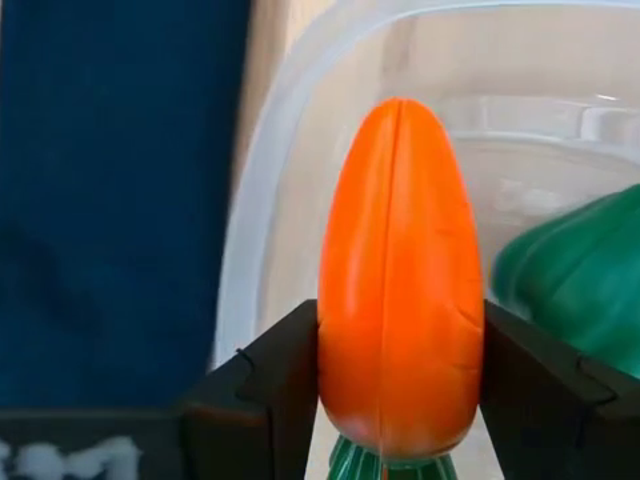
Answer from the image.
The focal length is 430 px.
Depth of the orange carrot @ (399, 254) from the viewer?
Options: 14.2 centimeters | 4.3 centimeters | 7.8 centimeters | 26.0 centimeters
7.8 centimeters
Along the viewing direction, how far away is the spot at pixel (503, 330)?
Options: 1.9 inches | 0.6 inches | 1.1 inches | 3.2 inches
3.2 inches
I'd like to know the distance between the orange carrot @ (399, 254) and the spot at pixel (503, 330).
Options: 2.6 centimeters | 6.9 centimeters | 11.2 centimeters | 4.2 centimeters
2.6 centimeters
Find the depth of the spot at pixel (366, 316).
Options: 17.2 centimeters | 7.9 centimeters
7.9 centimeters
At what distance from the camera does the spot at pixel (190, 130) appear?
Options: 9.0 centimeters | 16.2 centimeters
16.2 centimeters
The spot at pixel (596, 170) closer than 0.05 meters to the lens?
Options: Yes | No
No
